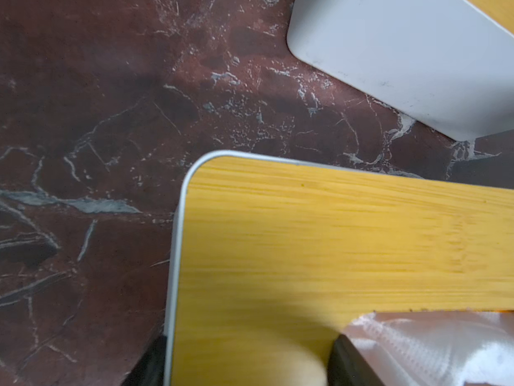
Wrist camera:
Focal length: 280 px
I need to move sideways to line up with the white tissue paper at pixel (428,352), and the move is 6 centimetres right.
